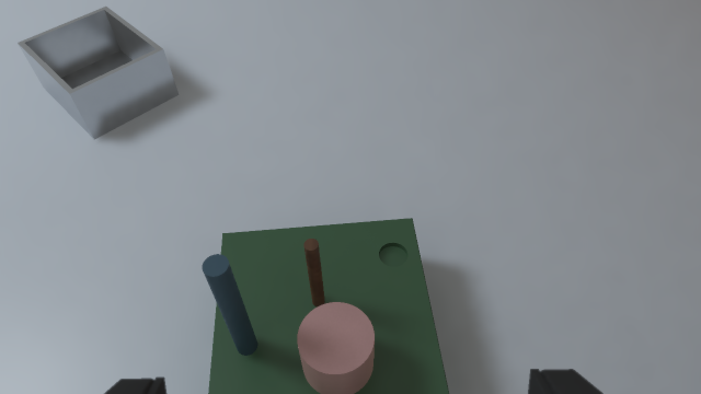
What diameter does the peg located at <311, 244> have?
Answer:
0.006 m.
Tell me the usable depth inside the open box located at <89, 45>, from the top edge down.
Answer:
0.040 m.
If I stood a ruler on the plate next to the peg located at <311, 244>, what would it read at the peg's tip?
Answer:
0.050 m.
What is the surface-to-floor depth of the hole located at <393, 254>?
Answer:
0.003 m.
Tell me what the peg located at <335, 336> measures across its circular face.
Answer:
0.033 m.
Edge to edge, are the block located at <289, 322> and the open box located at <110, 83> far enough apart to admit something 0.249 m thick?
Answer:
No.
